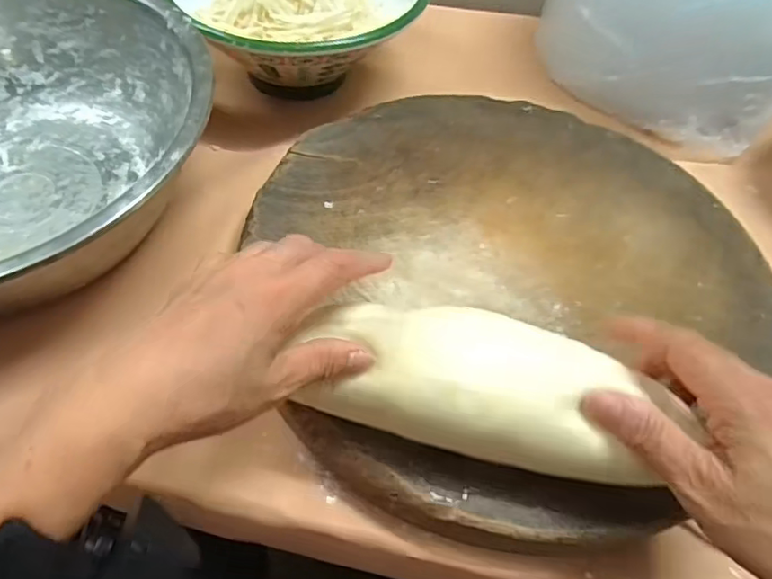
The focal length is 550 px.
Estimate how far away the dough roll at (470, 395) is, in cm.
27.3
